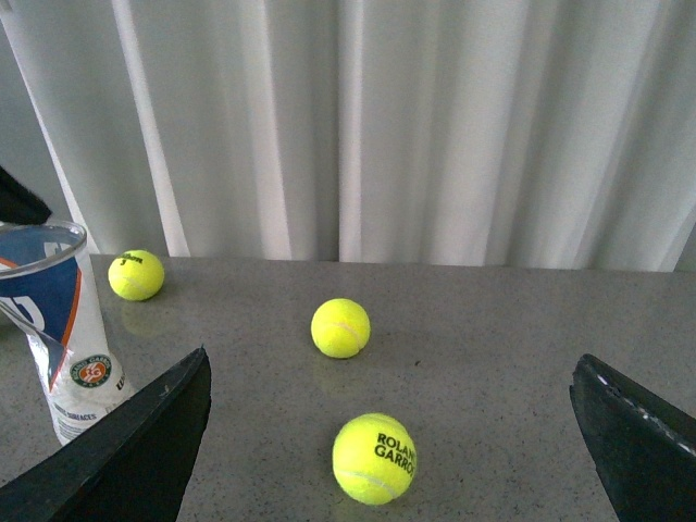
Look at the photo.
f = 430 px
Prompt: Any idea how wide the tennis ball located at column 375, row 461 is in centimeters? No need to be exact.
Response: about 7 cm

